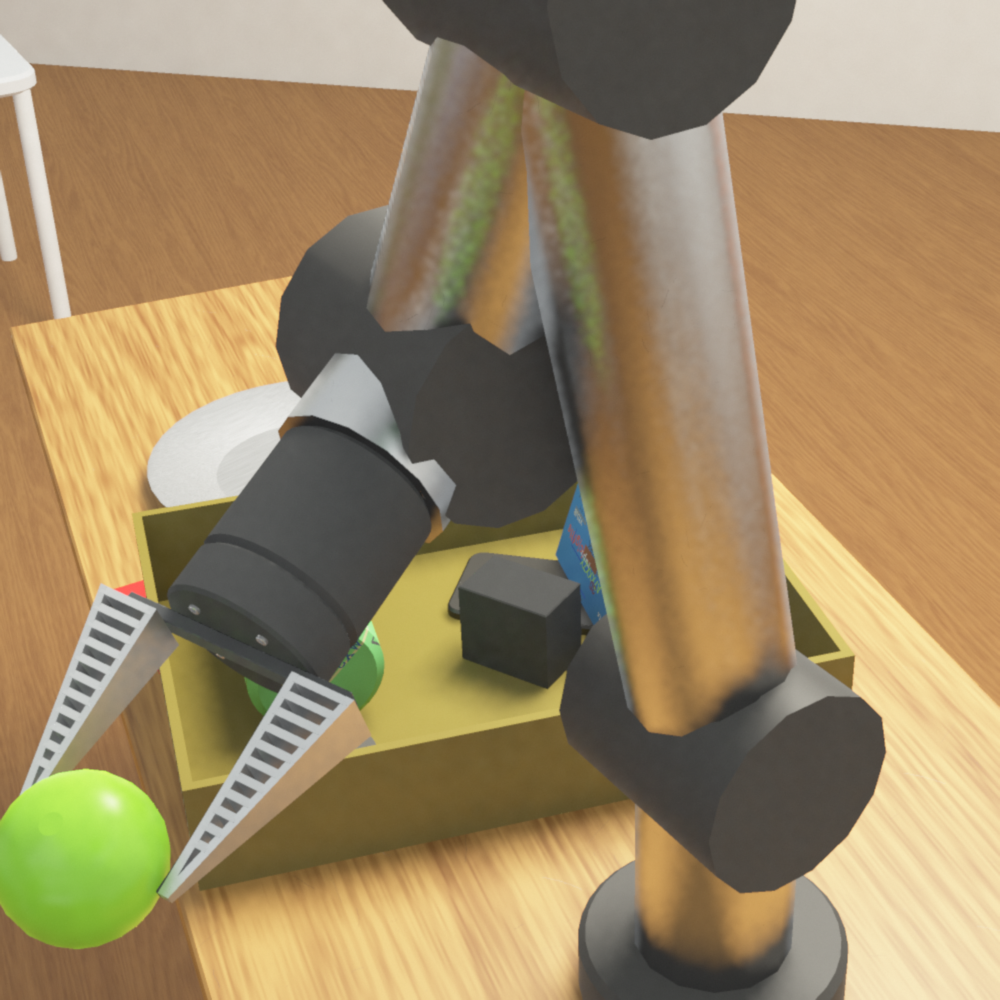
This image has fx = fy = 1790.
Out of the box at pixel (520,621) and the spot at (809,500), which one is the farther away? The spot at (809,500).
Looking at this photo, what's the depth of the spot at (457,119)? 64.8 cm.
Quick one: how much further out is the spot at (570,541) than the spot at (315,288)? 47.6 cm.
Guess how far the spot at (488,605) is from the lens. 115.8 cm.
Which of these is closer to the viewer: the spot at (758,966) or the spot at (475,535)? The spot at (758,966).
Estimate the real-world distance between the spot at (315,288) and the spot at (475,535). 54.6 cm.
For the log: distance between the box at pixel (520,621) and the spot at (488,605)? 2.5 cm.
